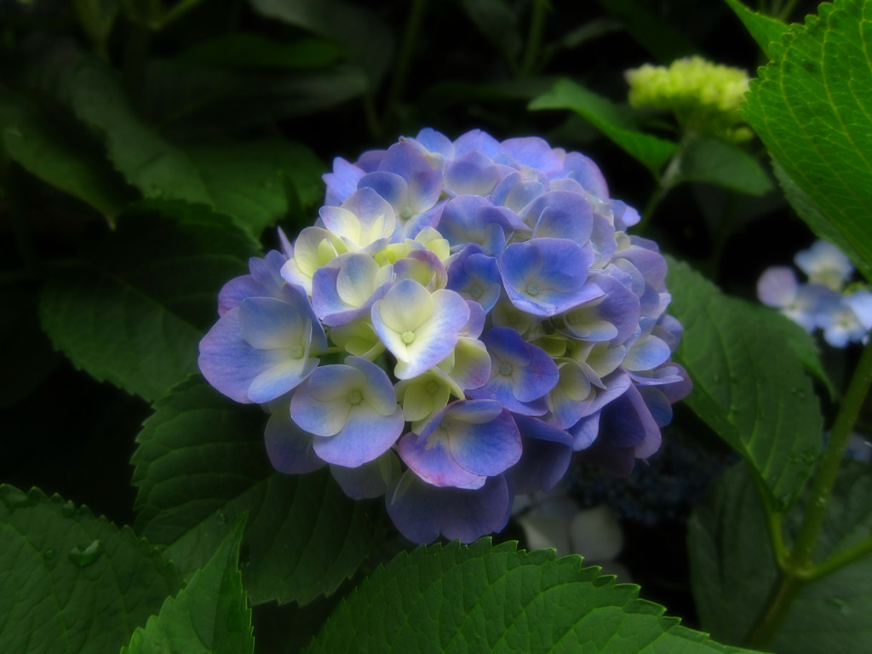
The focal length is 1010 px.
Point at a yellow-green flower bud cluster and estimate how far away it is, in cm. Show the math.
Pixel: (693, 95)
Edge pixels: (625, 74), (737, 108)
Span in the image = sqrt((737 - 625)^2 + (108 - 74)^2) = 117 px
Real span: about 4.7 cm
Distance from the camera = focal length * real span / span in the image = 1010 * 4.7 / 117 = 40.6 cm
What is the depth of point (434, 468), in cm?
25.2
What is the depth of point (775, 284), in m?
0.440
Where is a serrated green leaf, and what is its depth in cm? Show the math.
Pixel: (748, 384)
Edge pixels: (673, 260), (801, 486)
Span in the image = sqrt((801 - 673)^2 + (486 - 260)^2) = 260 px
Real span: about 8.8 cm
Distance from the camera = focal length * real span / span in the image = 1010 * 8.8 / 260 = 34.2 cm
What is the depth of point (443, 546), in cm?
26.6
